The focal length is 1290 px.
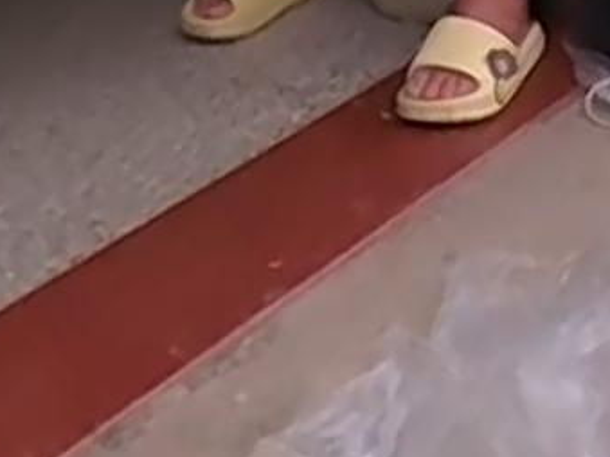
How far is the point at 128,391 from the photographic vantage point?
3.452 ft

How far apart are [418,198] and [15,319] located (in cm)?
38.1

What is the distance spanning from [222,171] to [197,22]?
0.30 m

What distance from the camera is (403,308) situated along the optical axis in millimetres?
1104

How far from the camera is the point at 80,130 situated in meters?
1.43

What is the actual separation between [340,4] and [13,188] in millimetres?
469

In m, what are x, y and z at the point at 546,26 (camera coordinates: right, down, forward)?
(0.264, -0.221, 1.390)

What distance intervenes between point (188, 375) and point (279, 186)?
268mm

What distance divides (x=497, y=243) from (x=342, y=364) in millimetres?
209

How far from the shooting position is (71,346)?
1075 mm

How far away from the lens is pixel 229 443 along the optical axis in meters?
1.02

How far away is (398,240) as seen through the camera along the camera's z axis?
119.3 cm

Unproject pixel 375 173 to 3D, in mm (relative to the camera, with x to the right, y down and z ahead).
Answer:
(71, -55, 1291)

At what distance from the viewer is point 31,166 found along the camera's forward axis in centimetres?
139.9

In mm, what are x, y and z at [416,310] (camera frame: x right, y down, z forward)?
(95, 69, 1096)

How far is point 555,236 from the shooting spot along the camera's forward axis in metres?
1.20

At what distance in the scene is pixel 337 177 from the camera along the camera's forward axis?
1288 millimetres
